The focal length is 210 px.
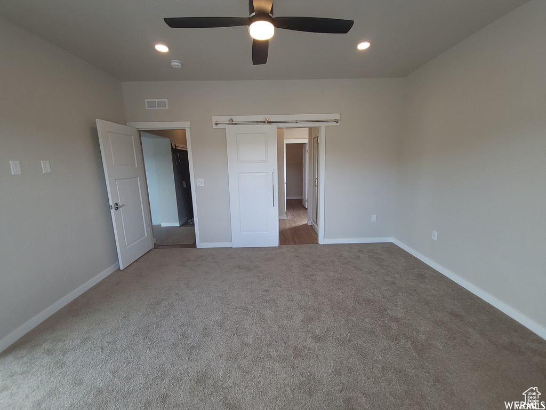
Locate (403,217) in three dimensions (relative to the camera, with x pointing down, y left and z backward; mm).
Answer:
(199, -2072, -3309)

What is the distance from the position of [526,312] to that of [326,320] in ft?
5.45

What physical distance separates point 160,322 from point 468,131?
141 inches

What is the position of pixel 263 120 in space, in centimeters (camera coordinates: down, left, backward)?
(-129, 14, -320)

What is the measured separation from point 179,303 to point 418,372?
205 cm

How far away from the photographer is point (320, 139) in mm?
3340

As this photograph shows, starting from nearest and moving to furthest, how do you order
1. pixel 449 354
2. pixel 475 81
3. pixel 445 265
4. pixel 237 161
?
pixel 449 354, pixel 475 81, pixel 445 265, pixel 237 161

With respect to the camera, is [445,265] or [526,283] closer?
[526,283]

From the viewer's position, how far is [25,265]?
71.2 inches

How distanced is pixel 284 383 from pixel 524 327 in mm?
2048

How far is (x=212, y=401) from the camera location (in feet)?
4.00

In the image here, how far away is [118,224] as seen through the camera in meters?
2.72

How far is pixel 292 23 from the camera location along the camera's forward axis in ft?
4.92

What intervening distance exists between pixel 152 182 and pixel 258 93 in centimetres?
331

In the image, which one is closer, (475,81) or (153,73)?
(475,81)

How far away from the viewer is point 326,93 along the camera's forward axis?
3.20m

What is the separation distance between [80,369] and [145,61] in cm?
305

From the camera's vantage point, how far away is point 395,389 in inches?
49.8

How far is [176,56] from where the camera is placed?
7.89 feet

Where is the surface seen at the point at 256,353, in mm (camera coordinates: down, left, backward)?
(1089, 120, -1532)

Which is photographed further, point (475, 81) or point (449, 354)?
point (475, 81)

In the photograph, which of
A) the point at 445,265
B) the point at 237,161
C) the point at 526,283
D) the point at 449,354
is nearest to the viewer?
the point at 449,354

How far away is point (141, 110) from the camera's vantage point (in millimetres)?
3150
